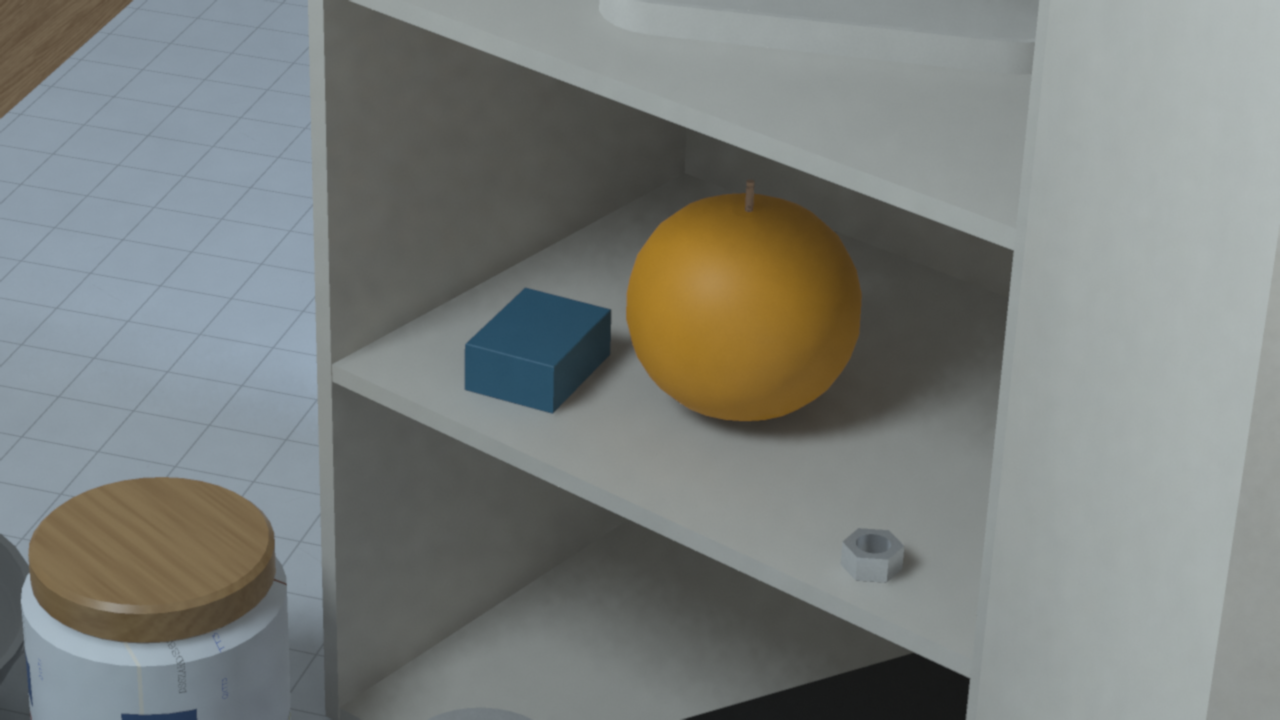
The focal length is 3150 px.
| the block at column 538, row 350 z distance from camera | 101.7 cm. |
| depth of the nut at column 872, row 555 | 93.6 cm. |
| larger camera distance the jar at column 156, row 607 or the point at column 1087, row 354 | The jar at column 156, row 607. |
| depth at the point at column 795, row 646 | 115.1 cm. |
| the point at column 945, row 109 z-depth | 89.9 cm. |
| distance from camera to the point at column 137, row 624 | 101.0 cm. |
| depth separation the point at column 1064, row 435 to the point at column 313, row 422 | 52.5 cm. |
